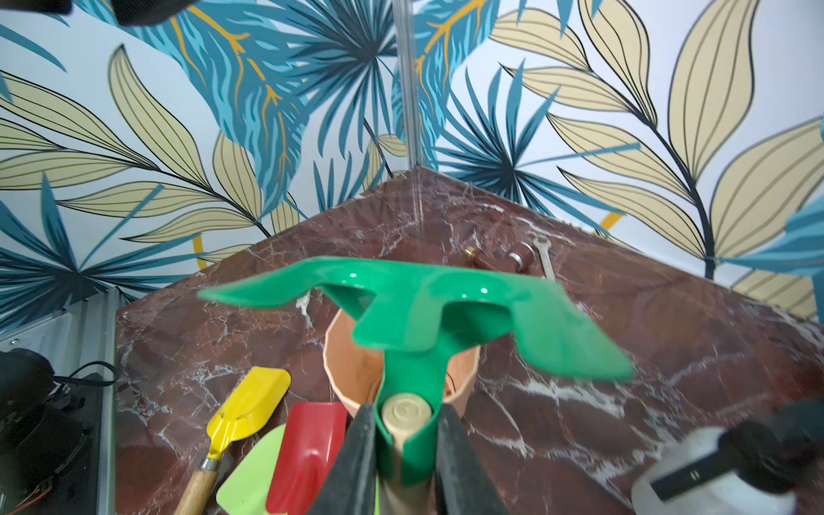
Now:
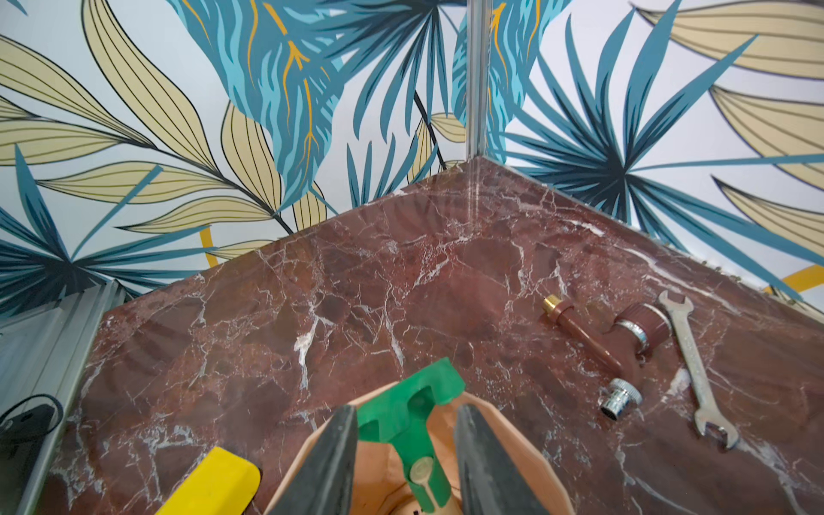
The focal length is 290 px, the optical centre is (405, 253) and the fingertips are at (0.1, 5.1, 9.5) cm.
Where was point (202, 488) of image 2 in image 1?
[254, 383]
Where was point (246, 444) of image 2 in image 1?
[274, 363]
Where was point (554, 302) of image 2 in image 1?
[470, 250]
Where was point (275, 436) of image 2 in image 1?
[295, 356]
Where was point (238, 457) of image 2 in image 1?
[272, 368]
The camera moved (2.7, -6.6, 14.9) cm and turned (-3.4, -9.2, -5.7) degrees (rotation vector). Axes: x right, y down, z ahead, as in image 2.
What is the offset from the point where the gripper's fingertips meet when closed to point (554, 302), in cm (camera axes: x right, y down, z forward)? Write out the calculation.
Same point in image 1: (470, 250)
Lens distortion: small, but non-square pixels can throw off triangulation
Estimated depth ≈ 31.0 cm
Right of the camera ≈ 16.0 cm
Down from the camera ≈ 4.9 cm
Offset = (right, down, depth) - fingertips = (16.0, 4.9, 31.0) - (0.1, 5.1, 9.5) = (15.9, -0.2, 21.5) cm
If I closed now, would that point be between the fingertips? no
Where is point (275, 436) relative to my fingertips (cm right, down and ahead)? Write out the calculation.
Same point in image 1: (295, 356)
Lens distortion: small
Corrected for the turn = (295, 356) rotated by (3.4, 9.2, 5.7) degrees = (339, 324)
Parallax in y = 324 - 436 = -112 px
Pixels from centre = 324 - 253 = 71 px
Depth = (focal length · move down - pixels from centre · move ahead) / parallax = (290 · (-6.6) - 71 · 14.9) / (-112) = (-1914 - 1057.9) / (-112) = -2971.9 / (-112) = 26.5 cm
Right of the camera ≈ -11.9 cm
Down from the camera ≈ 15.6 cm
Offset = (right, down, depth) - fingertips = (-11.9, 15.6, 26.5) - (0.1, 5.1, 9.5) = (-12.0, 10.5, 17.0) cm
If I closed now, would that point be between the fingertips? no
